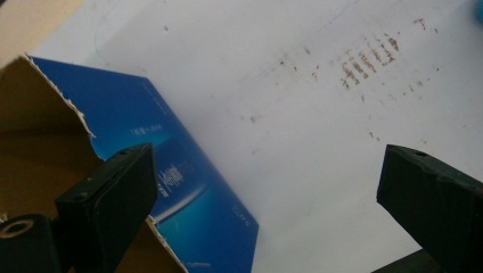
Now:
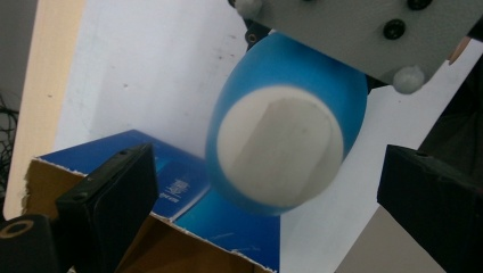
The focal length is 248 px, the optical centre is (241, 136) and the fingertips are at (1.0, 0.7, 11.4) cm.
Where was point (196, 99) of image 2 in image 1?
[232, 89]
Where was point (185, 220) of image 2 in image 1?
[168, 226]
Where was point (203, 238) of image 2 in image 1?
[180, 260]
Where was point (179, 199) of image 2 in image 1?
[169, 194]
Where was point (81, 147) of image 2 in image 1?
[82, 71]
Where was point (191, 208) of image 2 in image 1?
[179, 212]
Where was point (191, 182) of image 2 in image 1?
[186, 176]
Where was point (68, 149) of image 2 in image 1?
[67, 65]
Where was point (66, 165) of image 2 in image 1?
[60, 88]
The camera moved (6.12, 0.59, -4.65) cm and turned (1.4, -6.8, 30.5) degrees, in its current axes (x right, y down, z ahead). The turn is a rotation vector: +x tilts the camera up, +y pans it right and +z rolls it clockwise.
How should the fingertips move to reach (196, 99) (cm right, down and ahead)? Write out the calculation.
Same point in image 1: (232, 89)
Lens distortion: small
With the camera's turn undone = (232, 89) rotated by (-1.4, 6.8, -30.5) degrees = (239, 98)
Parallax in x = 239 − 196 = 43 px
Pixels from centre = 239 − 241 = -2 px
Depth = (focal length × move right − pixels from centre × move ahead) ÷ parallax = (248 × 6.12 − (-2) × (-4.65)) ÷ 43 = (1517.76 − 9.3) ÷ 43 = 1508.46 ÷ 43 = 35.1 cm
Right of the camera = (x − centre x) × depth ÷ focal length = (196 − 241) × 35.1 ÷ 248 = -6.4 cm
Down from the camera = (y − centre y) × depth ÷ focal length = (99 − 136) × 35.1 ÷ 248 = -5.2 cm
From the fingertips = (right, down, depth) − fingertips = (-6.4, -5.2, 35.1) − (1.0, 0.7, 11.4) = (-7.4, -5.9, 23.7) cm
Is that point where the fingertips would close? no
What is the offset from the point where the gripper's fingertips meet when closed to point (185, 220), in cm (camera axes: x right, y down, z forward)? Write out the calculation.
Same point in image 1: (168, 226)
Lens distortion: small
With the camera's turn undone = (168, 226) rotated by (-1.4, 6.8, -30.5) degrees = (254, 248)
Parallax in x = 254 − 185 = 69 px
Pixels from centre = 254 − 241 = 13 px
Depth = (focal length × move right − pixels from centre × move ahead) ÷ parallax = (248 × 6.12 − 13 × (-4.65)) ÷ 69 = (1517.76 − (-60.45)) ÷ 69 = 1578.21 ÷ 69 = 22.9 cm
Right of the camera = (x − centre x) × depth ÷ focal length = (185 − 241) × 22.9 ÷ 248 = -5.2 cm
Down from the camera = (y − centre y) × depth ÷ focal length = (220 − 136) × 22.9 ÷ 248 = 7.8 cm
From the fingertips = (right, down, depth) − fingertips = (-5.2, 7.8, 22.9) − (1.0, 0.7, 11.4) = (-6.2, 7.1, 11.5) cm
Is that point where the fingertips would close? no
